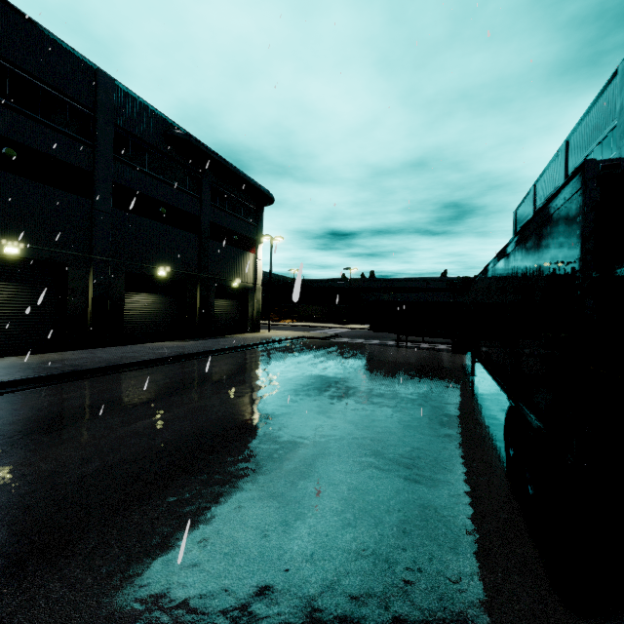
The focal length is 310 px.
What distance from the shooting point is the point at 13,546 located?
3359 mm

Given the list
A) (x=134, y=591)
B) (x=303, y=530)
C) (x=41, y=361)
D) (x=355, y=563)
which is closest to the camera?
(x=134, y=591)

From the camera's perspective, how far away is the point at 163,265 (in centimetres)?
2102

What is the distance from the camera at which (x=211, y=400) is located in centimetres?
891

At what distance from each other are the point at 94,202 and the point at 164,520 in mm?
18066

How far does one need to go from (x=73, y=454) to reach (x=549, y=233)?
7.97m

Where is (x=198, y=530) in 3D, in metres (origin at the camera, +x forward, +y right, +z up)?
(3.68, -1.34, -2.58)

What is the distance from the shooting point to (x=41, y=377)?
10.0 m

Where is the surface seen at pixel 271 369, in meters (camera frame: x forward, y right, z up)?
(13.89, -1.80, -2.54)

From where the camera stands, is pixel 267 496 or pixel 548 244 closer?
pixel 548 244

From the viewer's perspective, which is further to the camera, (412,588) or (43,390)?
(43,390)

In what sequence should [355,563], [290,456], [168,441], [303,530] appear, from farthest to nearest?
[168,441] > [290,456] > [303,530] > [355,563]

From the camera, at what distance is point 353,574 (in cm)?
313

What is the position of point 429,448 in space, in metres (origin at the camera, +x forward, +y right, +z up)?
(6.11, 2.30, -2.68)

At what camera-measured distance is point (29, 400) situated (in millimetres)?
8414

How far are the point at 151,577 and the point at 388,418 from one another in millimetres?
5899

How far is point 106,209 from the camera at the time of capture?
1716 cm

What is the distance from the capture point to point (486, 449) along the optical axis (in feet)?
20.2

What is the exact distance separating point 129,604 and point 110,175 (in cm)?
2015

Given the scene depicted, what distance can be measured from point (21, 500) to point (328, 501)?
408cm

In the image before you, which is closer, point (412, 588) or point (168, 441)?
point (412, 588)

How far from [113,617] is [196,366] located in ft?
39.2

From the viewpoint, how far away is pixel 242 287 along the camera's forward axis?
2944 centimetres
